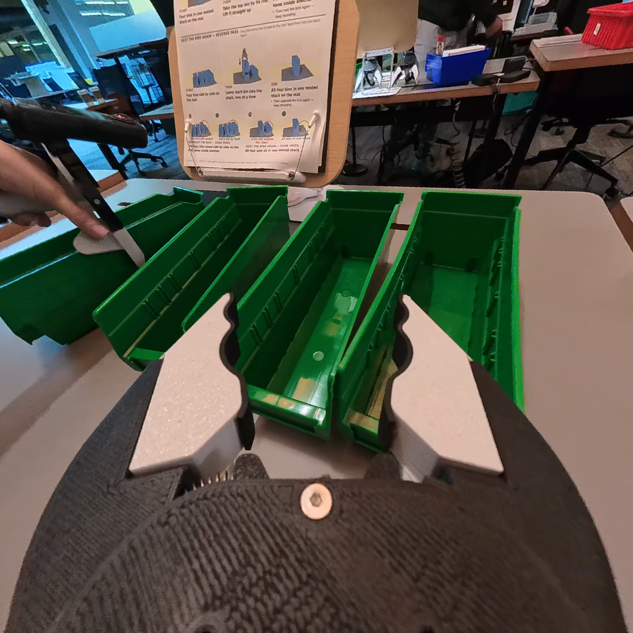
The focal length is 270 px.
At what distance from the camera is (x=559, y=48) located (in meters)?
1.175

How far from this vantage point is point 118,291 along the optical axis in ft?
0.873

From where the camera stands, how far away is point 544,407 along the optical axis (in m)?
0.238

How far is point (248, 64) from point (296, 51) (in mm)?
83

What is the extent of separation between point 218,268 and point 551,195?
58.9 cm

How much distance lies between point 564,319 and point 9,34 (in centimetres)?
830.9

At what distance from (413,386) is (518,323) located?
0.489ft

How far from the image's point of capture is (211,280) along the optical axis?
15.25 inches

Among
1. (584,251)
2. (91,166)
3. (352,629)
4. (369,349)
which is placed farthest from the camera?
(91,166)

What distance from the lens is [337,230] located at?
1.310ft

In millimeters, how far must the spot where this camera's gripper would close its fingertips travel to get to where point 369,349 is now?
86

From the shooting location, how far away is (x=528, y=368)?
0.264 m

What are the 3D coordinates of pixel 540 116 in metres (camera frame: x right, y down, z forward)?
(1.148, -1.025, 1.361)

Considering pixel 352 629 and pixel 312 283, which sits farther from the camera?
pixel 312 283

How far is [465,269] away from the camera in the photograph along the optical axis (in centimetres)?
36.7

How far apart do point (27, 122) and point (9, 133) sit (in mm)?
4465

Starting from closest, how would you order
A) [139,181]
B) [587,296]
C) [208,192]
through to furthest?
1. [587,296]
2. [208,192]
3. [139,181]

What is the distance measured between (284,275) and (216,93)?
0.388 meters

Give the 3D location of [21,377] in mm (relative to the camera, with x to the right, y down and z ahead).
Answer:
(-377, 78, 340)

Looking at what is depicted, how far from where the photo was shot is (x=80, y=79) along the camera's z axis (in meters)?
4.553

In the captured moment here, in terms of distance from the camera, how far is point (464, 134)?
2674 mm

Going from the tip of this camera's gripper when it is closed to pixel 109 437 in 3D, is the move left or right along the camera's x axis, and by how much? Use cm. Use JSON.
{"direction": "left", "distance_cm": 5.0}

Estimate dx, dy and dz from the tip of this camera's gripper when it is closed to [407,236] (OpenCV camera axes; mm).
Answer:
(92, -65, 114)

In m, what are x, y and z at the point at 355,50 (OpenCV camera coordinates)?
(0.053, -0.354, 0.354)

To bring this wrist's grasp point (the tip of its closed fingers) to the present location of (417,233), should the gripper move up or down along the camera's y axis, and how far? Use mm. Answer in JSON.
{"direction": "up", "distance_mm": 85}

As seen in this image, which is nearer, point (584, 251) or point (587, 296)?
point (587, 296)

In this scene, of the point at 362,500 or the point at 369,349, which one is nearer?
the point at 362,500
